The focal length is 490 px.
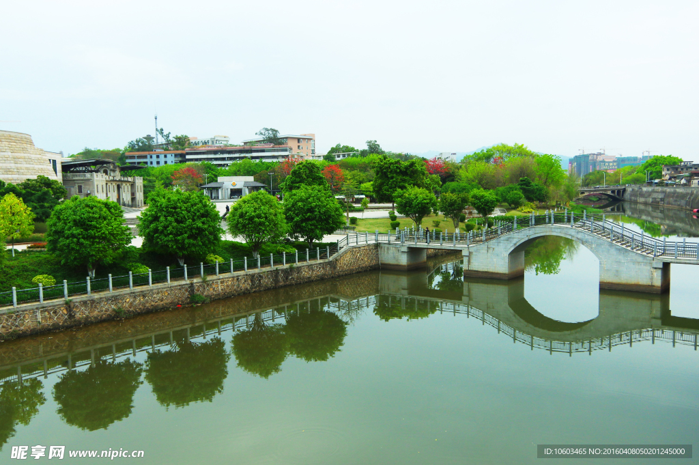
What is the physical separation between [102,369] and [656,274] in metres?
26.4

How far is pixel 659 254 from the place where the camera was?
26.0 m

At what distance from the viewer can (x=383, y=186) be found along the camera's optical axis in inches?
2008

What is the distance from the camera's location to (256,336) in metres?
21.6

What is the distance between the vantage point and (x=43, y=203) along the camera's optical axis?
33.3 m

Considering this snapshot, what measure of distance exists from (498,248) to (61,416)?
80.9 feet

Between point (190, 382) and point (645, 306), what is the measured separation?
22.0m

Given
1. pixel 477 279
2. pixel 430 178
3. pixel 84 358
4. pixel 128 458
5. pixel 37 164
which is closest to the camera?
pixel 128 458

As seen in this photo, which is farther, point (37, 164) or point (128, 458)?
point (37, 164)

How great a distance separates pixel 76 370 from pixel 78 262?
21.0 feet

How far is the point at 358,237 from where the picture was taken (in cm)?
3456

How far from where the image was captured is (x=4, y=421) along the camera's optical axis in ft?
46.9

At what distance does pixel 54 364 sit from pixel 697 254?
29384 mm

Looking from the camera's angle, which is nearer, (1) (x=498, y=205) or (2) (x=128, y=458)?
(2) (x=128, y=458)

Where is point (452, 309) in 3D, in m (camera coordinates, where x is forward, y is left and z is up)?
(26.12, -5.49, -4.09)

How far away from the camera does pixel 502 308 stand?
86.1 ft

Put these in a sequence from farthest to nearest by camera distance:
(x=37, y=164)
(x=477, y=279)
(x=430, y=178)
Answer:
(x=430, y=178), (x=37, y=164), (x=477, y=279)

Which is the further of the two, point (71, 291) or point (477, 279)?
point (477, 279)

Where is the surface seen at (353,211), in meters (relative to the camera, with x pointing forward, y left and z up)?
(55.03, -0.50, 2.36)

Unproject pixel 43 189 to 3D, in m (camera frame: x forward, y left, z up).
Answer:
(35.00, 21.76, 3.06)

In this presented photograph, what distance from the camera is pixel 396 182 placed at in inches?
1977

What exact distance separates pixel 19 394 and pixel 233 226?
14.1m

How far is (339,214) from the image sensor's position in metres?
32.2
